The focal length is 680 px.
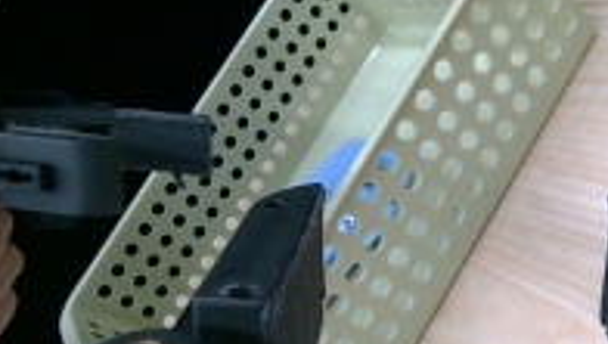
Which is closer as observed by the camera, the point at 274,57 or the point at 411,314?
the point at 411,314

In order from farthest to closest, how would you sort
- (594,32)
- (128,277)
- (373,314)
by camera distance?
(128,277), (594,32), (373,314)

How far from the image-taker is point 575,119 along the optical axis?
299 mm

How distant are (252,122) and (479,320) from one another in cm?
22.5

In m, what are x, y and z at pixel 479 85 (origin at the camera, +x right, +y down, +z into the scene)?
(0.076, -0.038, 0.285)

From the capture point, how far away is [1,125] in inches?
10.69

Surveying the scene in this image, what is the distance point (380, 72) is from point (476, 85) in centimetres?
17.9

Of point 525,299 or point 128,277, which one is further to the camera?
point 128,277

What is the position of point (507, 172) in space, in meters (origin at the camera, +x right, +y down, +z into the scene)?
(0.095, 0.000, 0.304)

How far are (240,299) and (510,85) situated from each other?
250 mm

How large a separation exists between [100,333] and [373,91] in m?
0.226

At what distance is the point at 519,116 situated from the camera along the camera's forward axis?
300 millimetres

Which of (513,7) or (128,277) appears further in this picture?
(128,277)

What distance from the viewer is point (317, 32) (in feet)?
1.514

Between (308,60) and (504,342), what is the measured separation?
27.4 centimetres

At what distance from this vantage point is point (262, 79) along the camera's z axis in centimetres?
45.2

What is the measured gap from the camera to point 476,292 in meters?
0.292

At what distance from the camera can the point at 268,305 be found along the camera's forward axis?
0.071 m

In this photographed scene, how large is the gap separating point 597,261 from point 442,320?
0.078 metres

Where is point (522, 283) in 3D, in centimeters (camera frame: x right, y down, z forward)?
(9.2, 4.7, 27.4)

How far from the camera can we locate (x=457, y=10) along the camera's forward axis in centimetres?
26.6

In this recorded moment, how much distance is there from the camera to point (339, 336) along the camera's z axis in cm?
27.8

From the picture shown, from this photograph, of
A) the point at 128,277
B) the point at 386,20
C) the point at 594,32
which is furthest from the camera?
the point at 386,20
